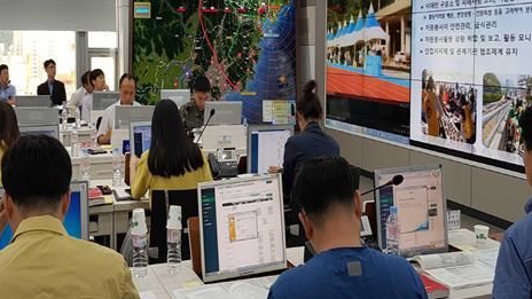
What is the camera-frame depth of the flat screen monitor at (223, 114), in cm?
597.7
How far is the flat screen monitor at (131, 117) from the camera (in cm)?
537.1
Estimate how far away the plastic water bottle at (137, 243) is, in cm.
249.8
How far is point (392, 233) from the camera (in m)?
2.611
